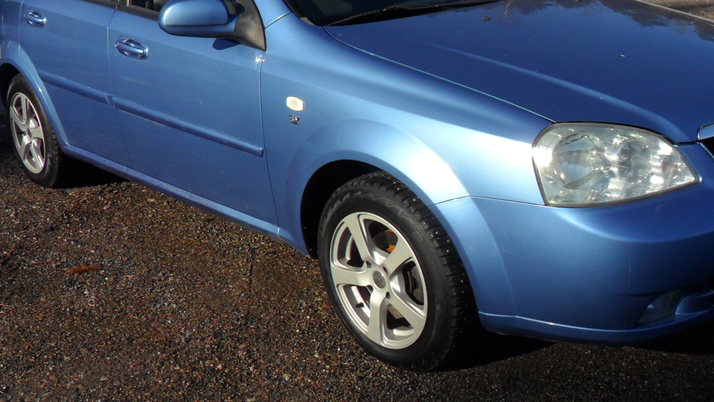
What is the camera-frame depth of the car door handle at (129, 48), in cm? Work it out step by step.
Edge pixels: (115, 43), (148, 54)
Physical size across the view ~ 13.3 cm
Size in the image = sqrt((148 - 115)**2 + (54 - 43)**2) = 35 px
Focal length ~ 820 px
Distance = focal length * physical size / size in the image = 820 * 13.3 / 35 = 311.6 cm
